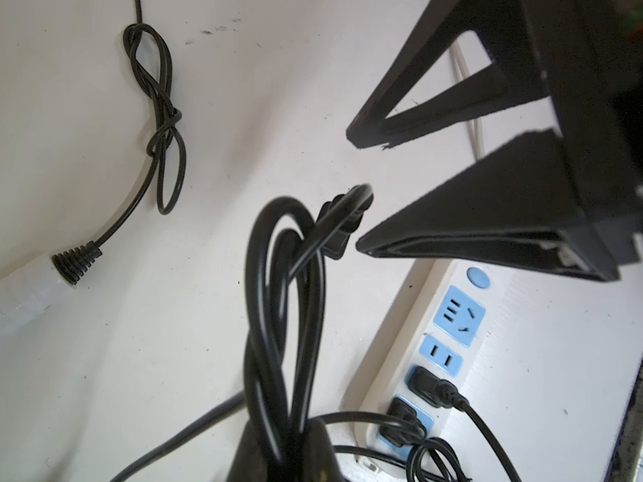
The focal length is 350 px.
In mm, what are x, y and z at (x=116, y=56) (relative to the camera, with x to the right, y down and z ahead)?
(-184, -154, 290)

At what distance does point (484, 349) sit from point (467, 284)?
64 millimetres

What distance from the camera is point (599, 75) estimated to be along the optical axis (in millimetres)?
91

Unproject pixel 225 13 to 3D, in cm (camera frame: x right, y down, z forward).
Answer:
(-9.3, -20.2, 32.1)

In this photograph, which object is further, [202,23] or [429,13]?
[202,23]

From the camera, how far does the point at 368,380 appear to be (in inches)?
11.28

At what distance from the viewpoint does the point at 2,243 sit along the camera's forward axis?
0.244m

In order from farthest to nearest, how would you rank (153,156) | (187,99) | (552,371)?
1. (552,371)
2. (187,99)
3. (153,156)

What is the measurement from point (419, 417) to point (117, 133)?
320 millimetres

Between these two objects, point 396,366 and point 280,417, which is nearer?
point 280,417

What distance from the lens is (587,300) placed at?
13.59 inches

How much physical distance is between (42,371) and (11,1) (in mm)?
303

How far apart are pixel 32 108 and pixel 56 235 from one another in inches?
4.21

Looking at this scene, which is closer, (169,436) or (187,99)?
(169,436)

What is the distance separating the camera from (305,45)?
33.2 centimetres

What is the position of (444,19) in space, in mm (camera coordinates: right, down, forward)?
(44, -77, 134)

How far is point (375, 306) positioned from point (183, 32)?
0.951 feet

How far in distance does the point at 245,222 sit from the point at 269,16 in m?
0.193

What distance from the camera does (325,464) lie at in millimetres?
76

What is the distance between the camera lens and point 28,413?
0.228 m

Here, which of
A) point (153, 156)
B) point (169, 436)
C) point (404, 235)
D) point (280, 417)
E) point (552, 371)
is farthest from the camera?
point (552, 371)

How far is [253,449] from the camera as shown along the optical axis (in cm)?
8.1

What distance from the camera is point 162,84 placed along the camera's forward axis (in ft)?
0.939
